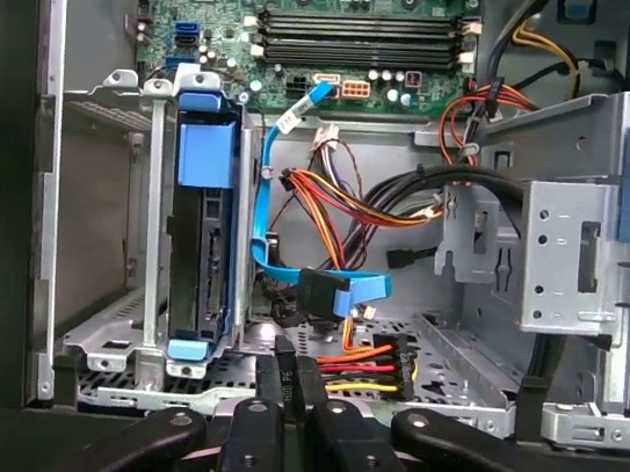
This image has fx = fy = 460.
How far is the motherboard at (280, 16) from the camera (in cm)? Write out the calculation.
True size ~ 23.5 cm
Endpoints: (138, 16), (479, 16)
Apparent size = 479 - 138 = 341 px
Depth = focal length * true size / apparent size = 460 * 23.5 / 341 = 31.7 cm
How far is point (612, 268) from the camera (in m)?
0.179
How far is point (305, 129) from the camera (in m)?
0.337
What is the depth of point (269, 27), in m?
0.321
